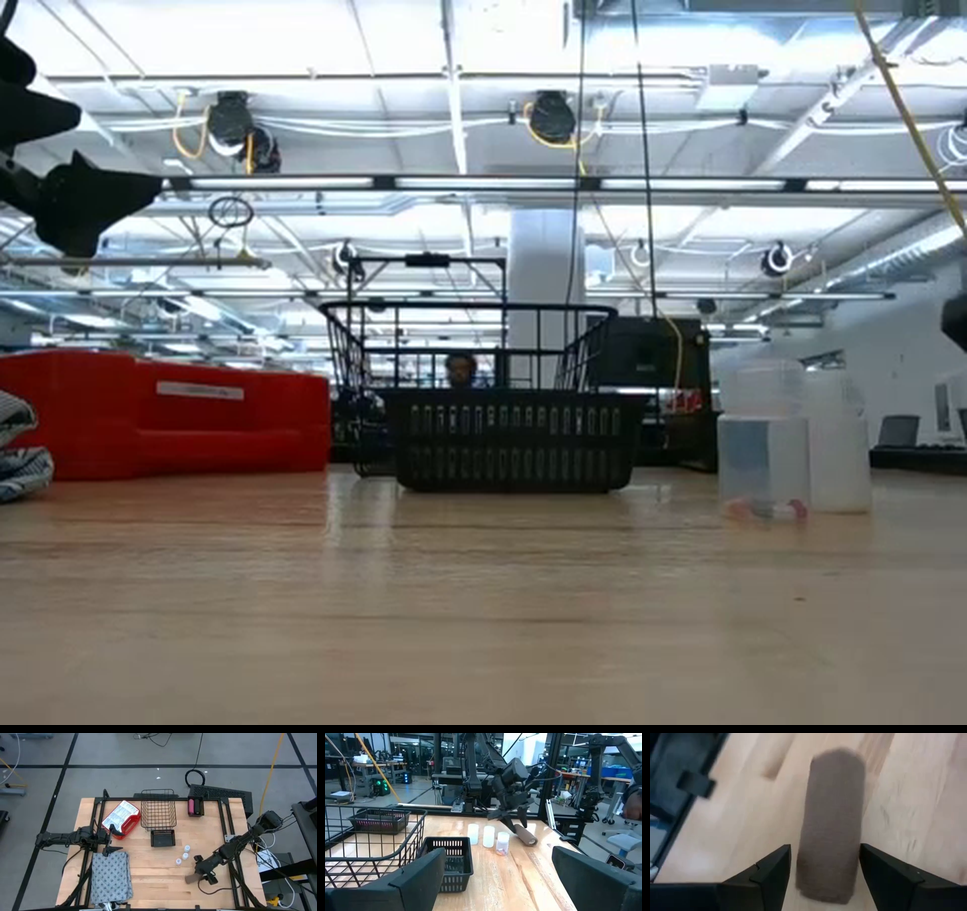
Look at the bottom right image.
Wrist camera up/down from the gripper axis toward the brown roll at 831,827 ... Up
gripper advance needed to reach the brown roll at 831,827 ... 1 cm
